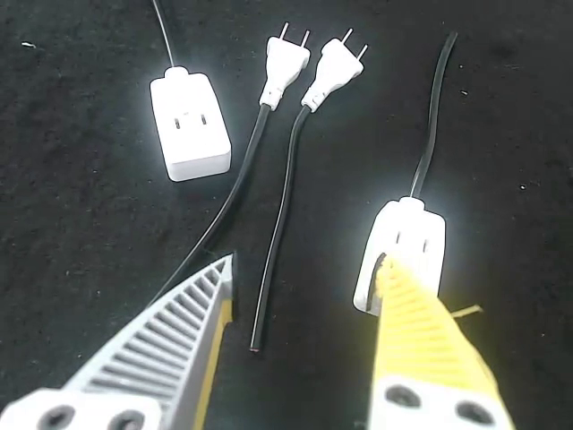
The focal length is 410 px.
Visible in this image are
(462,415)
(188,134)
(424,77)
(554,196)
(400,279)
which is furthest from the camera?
(424,77)

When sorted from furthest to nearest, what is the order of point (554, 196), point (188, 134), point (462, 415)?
point (554, 196)
point (188, 134)
point (462, 415)

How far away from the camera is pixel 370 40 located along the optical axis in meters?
0.271

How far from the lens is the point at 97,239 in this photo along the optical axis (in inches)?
7.38

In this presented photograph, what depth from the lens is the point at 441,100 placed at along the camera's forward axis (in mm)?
252

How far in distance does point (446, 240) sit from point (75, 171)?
188mm

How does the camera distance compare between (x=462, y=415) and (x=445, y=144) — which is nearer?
(x=462, y=415)

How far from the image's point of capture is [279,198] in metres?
0.206

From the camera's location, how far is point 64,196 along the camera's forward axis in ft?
0.644

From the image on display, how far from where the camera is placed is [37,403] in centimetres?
7.0

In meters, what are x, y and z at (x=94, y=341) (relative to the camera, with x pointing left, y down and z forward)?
(0.074, 0.054, 0.167)

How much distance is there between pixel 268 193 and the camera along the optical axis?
20.6cm

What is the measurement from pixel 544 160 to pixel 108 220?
0.242m

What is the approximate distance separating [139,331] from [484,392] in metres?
0.073

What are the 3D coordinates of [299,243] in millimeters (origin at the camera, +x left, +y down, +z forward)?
(-11, 16, 196)

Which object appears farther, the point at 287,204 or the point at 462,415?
the point at 287,204

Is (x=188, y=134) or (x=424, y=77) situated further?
(x=424, y=77)

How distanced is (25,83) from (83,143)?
5.5 centimetres

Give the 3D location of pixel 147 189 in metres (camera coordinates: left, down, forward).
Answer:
(0.064, -0.010, 0.202)

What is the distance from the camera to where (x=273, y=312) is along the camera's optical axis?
7.08 inches

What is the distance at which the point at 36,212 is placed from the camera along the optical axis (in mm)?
191

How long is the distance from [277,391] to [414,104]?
0.593 feet

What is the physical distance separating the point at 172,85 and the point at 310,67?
0.089 m
